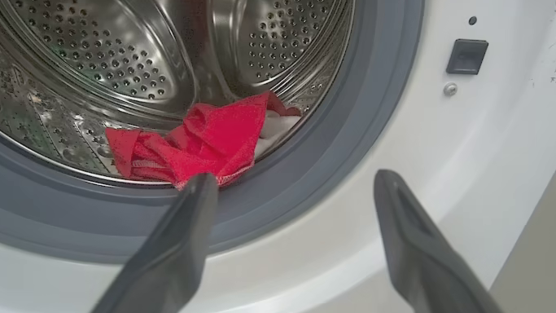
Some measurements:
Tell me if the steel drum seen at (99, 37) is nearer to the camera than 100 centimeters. Yes.
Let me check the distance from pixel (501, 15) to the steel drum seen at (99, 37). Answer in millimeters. 527 millimeters.
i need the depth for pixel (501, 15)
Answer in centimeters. 23.0 centimeters.
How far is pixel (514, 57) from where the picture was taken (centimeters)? 24.0 centimeters.
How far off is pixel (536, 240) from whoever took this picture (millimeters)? 812 millimeters.
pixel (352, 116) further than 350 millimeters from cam No.
